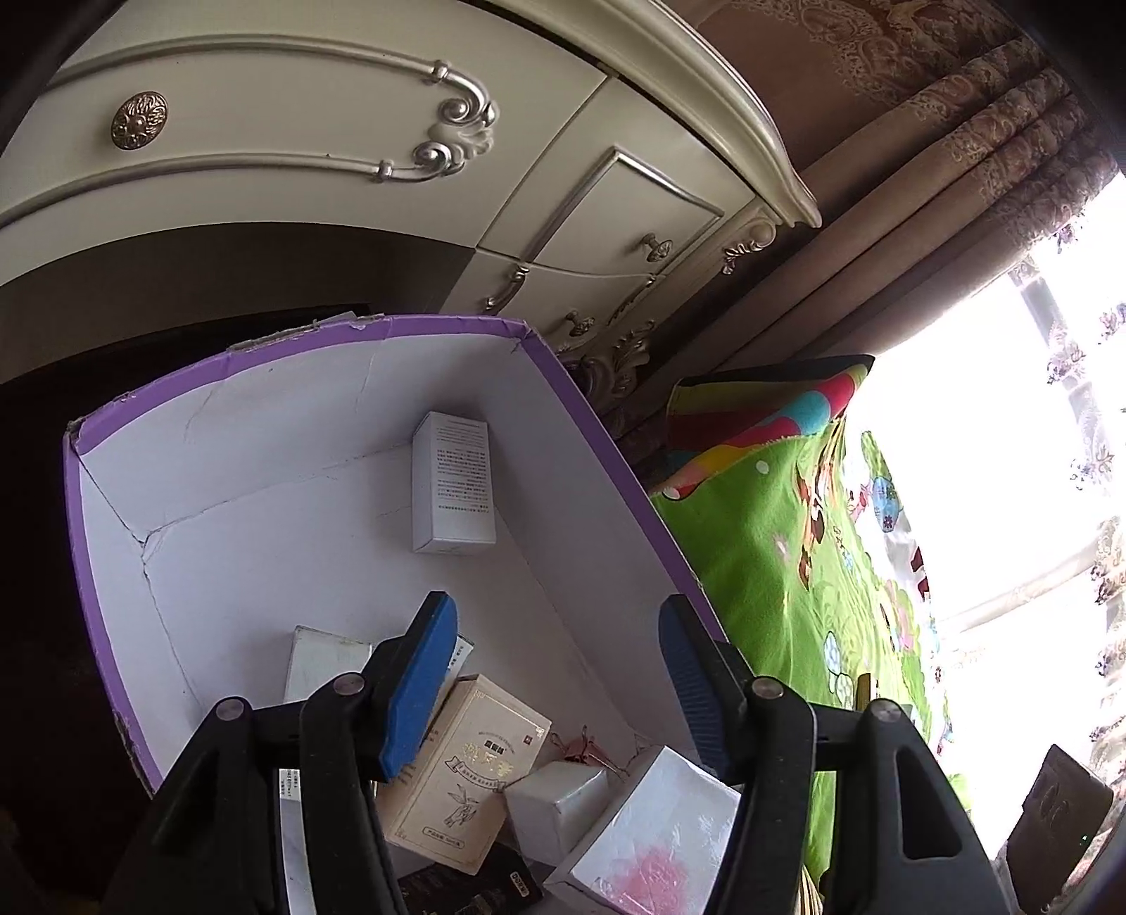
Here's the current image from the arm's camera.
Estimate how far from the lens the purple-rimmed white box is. Approximately 14.9 centimeters.
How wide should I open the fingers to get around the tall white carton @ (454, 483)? Approximately 5.0 centimeters.
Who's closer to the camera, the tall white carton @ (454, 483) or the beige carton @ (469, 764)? The beige carton.
